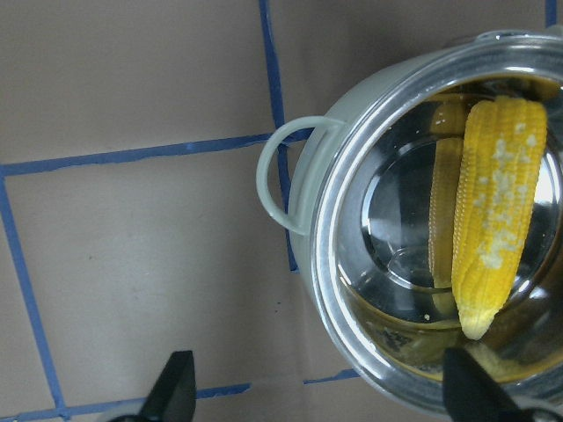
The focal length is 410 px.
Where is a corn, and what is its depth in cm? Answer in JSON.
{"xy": [505, 127], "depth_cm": 27.3}
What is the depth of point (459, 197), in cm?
30.8
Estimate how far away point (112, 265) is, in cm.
36.6
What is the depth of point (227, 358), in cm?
39.2
